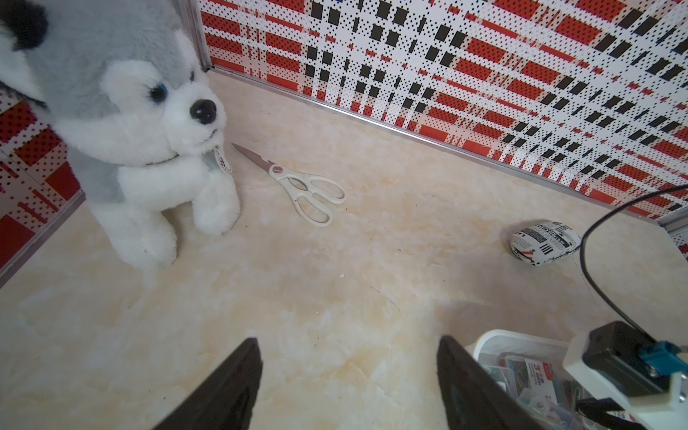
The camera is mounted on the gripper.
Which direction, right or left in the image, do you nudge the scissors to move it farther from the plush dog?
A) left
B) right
B) right

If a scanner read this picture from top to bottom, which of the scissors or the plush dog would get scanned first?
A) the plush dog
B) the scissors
A) the plush dog

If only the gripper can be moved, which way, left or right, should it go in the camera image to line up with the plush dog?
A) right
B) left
B) left

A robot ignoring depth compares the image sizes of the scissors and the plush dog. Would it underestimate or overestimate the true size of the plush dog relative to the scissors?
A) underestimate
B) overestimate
B) overestimate

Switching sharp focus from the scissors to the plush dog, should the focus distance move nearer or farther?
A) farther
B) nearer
B) nearer

